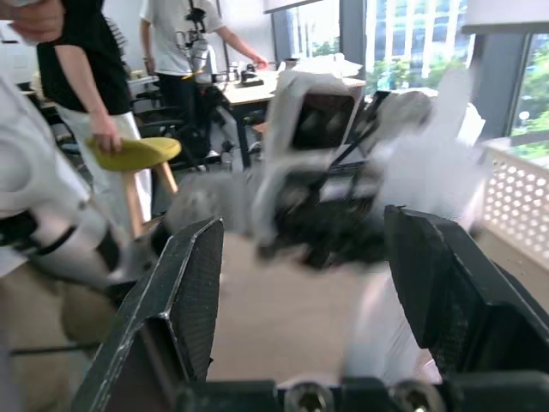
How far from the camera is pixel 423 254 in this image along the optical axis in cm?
7.9

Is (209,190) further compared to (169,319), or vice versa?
(209,190)

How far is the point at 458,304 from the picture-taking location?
6.8cm

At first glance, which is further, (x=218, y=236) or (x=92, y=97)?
(x=92, y=97)

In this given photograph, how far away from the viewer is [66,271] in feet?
1.004

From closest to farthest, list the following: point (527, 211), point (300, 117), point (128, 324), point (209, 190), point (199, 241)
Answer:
point (128, 324) < point (199, 241) < point (300, 117) < point (209, 190) < point (527, 211)

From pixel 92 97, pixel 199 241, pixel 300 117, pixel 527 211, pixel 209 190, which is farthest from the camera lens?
pixel 92 97

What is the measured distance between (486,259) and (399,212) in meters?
0.028

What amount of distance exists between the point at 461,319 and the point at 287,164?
13.3cm

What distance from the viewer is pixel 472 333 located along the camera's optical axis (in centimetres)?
6.5

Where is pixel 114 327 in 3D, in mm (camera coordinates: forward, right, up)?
(61, -29, -22)

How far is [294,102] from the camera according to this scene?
18.1 centimetres

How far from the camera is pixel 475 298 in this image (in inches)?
2.50

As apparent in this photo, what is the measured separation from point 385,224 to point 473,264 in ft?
0.114

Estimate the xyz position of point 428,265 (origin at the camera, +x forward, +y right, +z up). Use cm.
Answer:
(7.6, 3.6, -1.4)

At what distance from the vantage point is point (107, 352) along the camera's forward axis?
5.8 centimetres

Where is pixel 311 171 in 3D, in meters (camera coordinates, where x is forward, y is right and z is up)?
(0.190, 0.023, 0.020)

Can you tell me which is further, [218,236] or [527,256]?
[527,256]

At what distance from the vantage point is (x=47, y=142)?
27.4 cm

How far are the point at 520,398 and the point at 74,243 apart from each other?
32.8cm

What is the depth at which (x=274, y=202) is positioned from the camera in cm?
19.5
